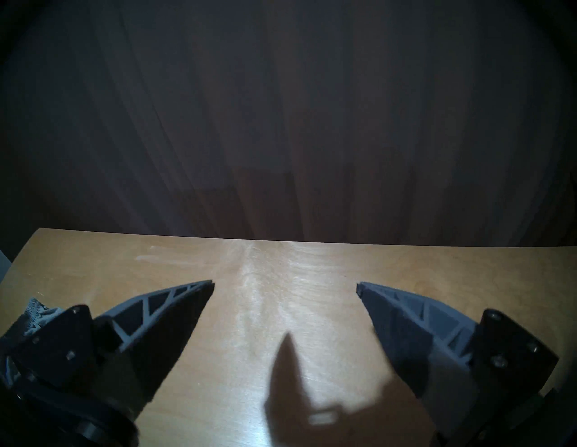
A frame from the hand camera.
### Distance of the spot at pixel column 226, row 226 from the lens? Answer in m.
1.141 m

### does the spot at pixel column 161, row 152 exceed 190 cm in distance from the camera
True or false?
False

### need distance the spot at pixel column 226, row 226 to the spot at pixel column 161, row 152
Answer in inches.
18.2 in

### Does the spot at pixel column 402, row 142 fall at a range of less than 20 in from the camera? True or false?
False

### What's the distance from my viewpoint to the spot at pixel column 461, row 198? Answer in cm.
74.2 cm

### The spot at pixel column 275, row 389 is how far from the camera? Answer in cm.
16.9 cm

